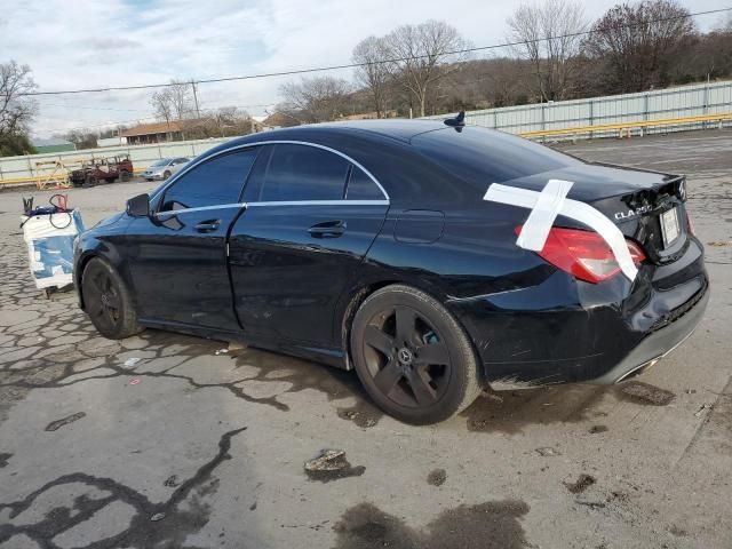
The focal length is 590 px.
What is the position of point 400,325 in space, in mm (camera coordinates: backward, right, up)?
(-3041, 179, -261)

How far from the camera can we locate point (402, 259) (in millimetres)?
2963

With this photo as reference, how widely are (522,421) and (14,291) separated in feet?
22.3

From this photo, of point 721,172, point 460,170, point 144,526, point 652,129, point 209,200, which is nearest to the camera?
point 144,526

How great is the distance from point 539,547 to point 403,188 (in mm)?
1773

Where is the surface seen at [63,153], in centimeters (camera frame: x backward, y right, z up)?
(-4397, -2242, 894)

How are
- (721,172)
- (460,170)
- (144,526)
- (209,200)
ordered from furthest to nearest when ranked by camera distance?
(721,172) → (209,200) → (460,170) → (144,526)

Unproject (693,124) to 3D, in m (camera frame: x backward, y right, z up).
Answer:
(-31.78, 17.55, 8.06)

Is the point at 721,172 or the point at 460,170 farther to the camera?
the point at 721,172

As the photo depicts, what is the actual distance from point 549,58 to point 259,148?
208 feet

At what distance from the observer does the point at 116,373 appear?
14.2 ft

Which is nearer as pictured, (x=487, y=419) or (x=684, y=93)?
(x=487, y=419)

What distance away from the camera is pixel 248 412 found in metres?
3.52

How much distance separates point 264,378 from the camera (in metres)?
4.00

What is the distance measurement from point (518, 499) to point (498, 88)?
2379 inches

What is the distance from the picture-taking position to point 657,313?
9.05 feet

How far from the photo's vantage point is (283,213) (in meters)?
3.57

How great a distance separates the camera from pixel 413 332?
119 inches

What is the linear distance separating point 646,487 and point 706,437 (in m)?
0.56

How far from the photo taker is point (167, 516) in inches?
102

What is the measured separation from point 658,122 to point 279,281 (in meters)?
30.1

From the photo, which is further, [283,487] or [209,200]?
[209,200]

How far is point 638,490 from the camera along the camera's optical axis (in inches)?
97.7
